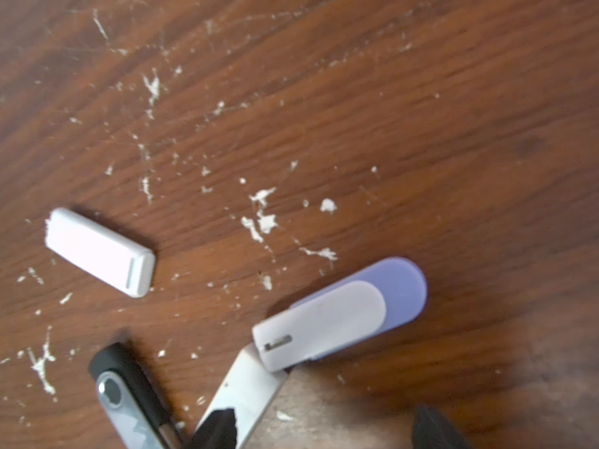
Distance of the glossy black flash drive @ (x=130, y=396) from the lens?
It's 0.14 metres away.
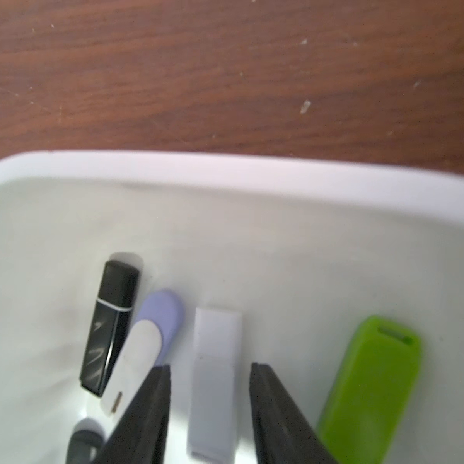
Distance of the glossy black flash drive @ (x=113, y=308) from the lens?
It's 0.12 metres away.
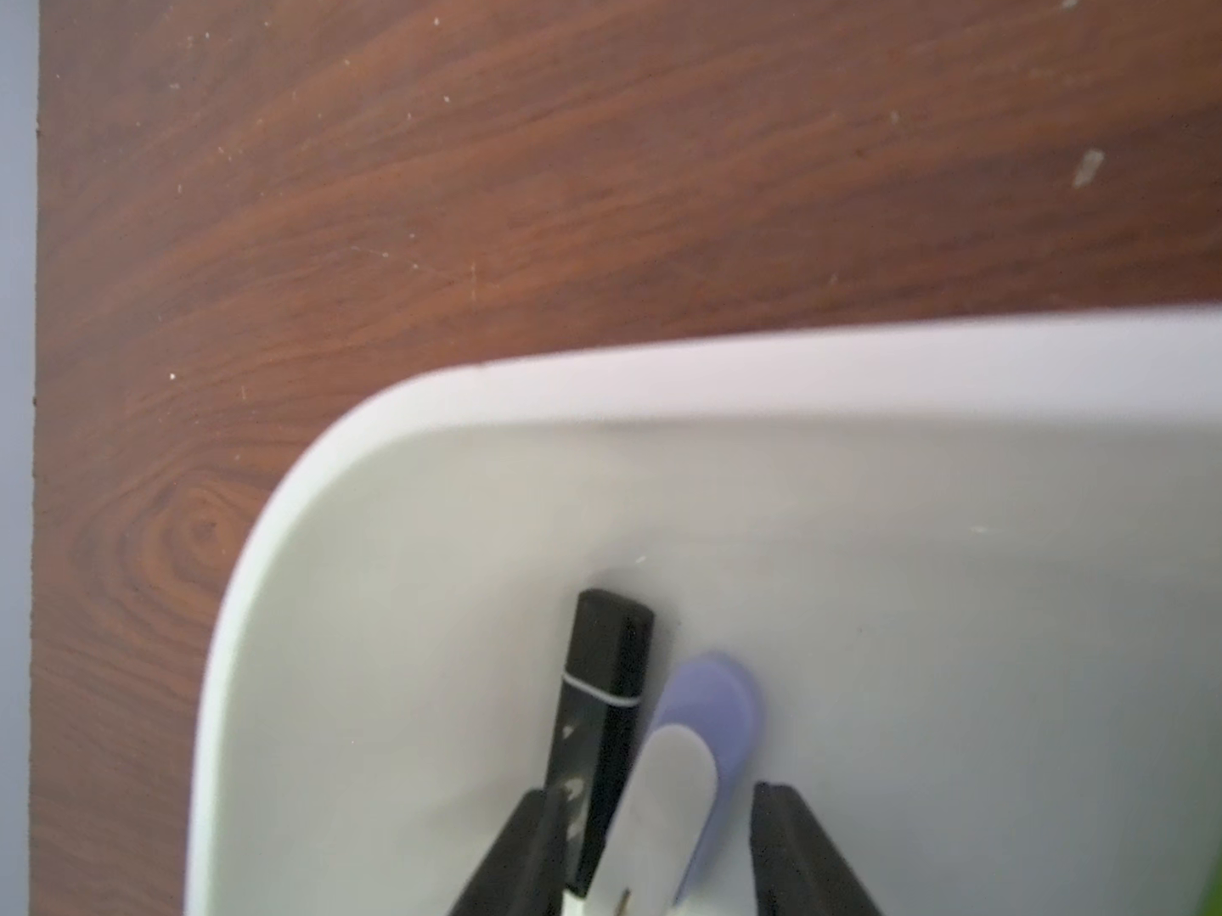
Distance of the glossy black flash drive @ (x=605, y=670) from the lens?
It's 0.12 metres away.
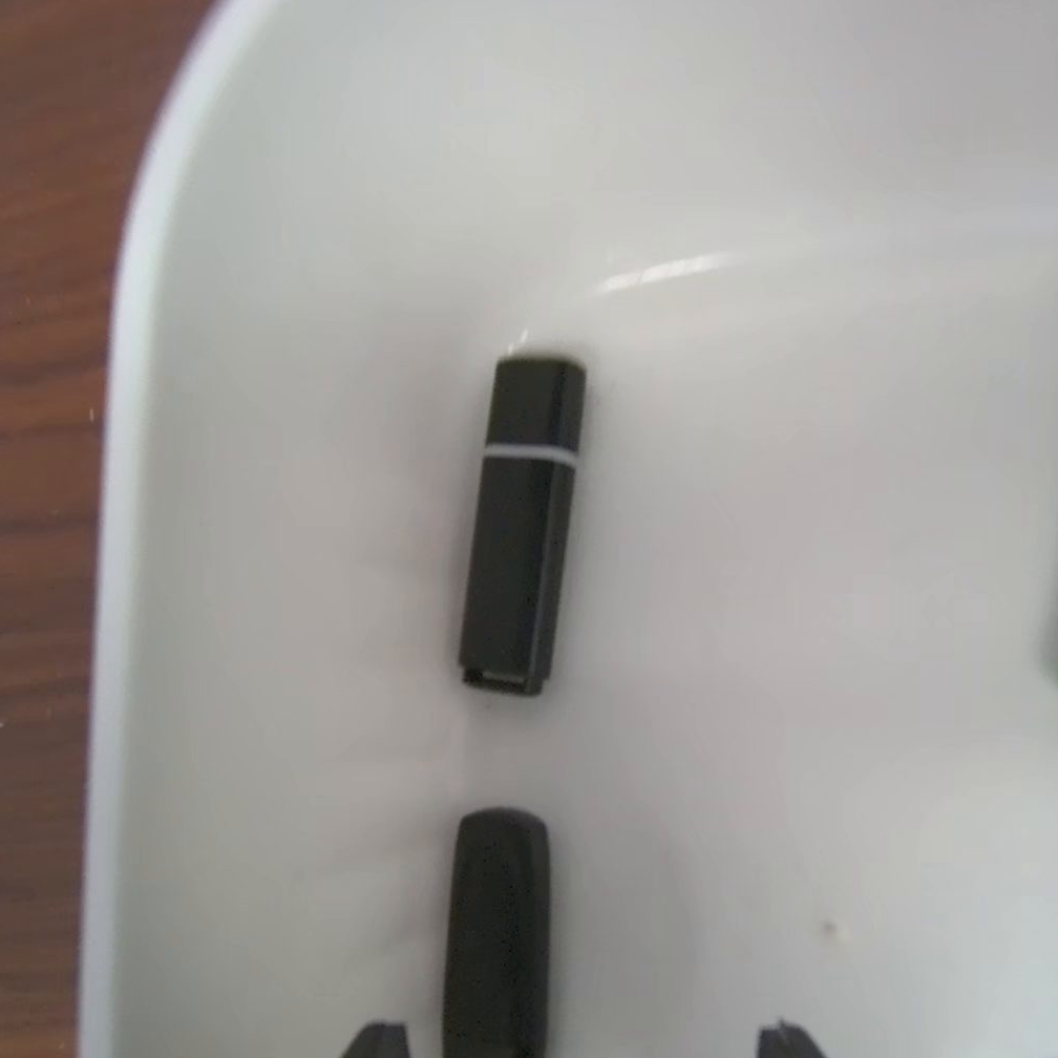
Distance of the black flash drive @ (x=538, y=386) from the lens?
It's 0.13 metres away.
